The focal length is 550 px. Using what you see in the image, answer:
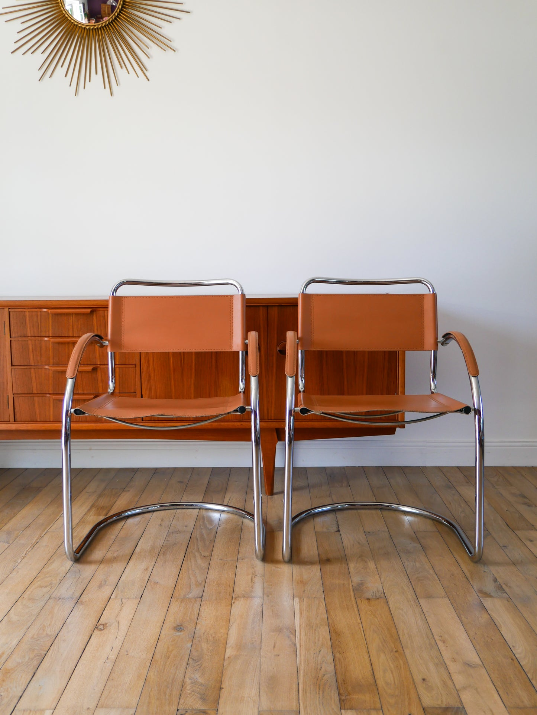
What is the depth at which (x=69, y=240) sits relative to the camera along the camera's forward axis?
2.48 meters

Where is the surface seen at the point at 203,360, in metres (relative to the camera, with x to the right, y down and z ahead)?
(-0.25, 0.01, 2.10)

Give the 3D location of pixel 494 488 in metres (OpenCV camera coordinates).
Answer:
(0.92, 0.53, 2.24)

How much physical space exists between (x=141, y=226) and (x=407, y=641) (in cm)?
195

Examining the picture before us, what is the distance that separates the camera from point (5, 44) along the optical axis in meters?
2.40

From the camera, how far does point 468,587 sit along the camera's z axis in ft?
4.82

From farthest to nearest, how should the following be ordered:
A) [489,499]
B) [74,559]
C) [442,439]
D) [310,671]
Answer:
[442,439] → [489,499] → [74,559] → [310,671]

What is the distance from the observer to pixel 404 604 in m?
1.39

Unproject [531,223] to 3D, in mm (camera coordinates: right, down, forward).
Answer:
(1167, -592, 2438)

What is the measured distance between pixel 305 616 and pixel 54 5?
8.57 feet

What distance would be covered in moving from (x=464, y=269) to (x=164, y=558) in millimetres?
1755

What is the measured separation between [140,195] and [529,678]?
2.21 metres

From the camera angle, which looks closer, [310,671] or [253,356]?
[310,671]

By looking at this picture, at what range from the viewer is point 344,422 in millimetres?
2105

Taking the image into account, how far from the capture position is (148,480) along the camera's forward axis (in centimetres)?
240

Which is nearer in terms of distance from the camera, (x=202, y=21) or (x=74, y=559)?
(x=74, y=559)

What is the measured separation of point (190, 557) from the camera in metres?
1.65

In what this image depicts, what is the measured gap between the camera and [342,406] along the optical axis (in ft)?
5.39

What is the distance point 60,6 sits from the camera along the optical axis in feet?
7.82

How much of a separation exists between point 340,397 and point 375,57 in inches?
60.3

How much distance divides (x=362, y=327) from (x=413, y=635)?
970 mm

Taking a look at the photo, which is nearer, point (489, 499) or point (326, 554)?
point (326, 554)

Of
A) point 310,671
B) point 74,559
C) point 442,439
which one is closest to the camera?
point 310,671
